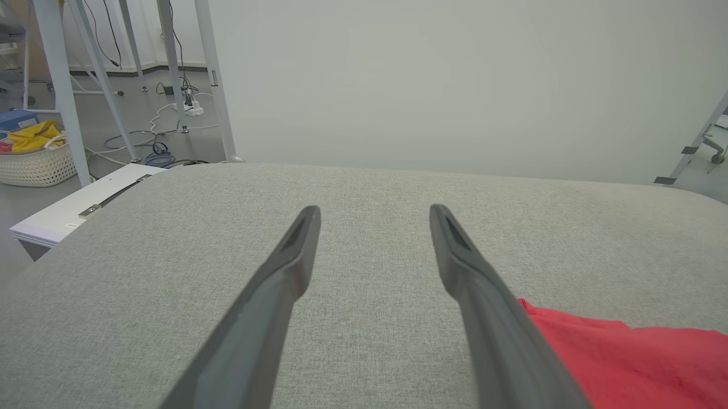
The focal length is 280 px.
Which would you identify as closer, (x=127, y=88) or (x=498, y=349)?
(x=498, y=349)

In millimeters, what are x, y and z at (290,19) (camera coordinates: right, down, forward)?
(-145, -354, 550)

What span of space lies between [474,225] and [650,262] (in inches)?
8.04

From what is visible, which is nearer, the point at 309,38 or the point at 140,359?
the point at 140,359

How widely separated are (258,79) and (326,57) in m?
0.165

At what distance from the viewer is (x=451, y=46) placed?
1.847 feet

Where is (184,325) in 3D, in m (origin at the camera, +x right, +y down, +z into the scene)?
(-0.144, 0.106, 0.218)

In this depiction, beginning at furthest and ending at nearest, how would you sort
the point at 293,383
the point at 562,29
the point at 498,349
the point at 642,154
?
1. the point at 642,154
2. the point at 562,29
3. the point at 293,383
4. the point at 498,349

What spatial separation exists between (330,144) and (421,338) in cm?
55.2

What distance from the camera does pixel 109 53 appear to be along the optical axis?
2.103m

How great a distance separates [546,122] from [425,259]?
0.561 meters

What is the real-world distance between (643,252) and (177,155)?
5.060 ft

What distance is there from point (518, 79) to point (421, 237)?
0.487 m

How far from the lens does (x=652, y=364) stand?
0.172 meters

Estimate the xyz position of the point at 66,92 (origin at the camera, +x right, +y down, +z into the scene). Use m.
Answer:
(-0.872, -0.303, 0.766)

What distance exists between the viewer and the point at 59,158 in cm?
95.1

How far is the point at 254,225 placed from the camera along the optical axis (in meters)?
0.320

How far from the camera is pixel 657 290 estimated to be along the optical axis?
27.1 cm

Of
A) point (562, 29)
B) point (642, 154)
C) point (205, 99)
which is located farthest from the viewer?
point (205, 99)

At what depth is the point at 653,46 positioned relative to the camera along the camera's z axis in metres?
0.536

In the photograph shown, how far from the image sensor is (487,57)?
1.872 ft

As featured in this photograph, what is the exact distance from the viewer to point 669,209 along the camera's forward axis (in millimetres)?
423

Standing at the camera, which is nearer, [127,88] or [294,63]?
[294,63]
